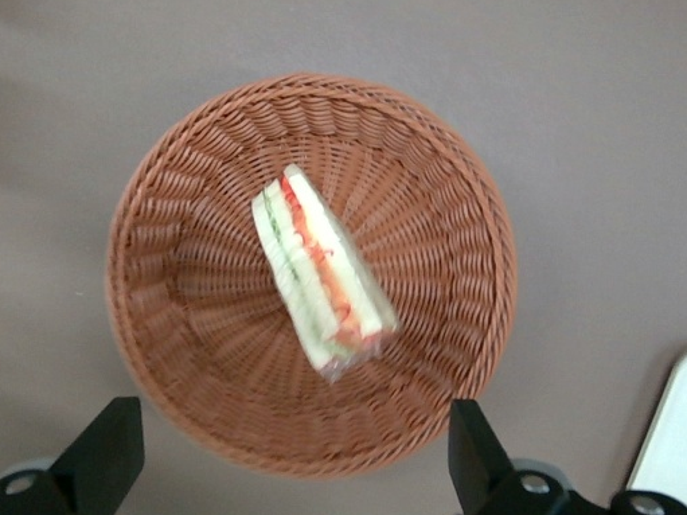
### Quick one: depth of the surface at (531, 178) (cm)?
Approximately 41.8 centimeters

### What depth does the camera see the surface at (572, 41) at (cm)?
Approximately 40.3 centimeters

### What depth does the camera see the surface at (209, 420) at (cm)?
Approximately 39.9 centimeters

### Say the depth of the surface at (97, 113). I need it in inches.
Approximately 15.9 inches

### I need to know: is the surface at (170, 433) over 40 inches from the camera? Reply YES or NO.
NO

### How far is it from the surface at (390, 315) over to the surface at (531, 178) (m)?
Approximately 0.181 meters

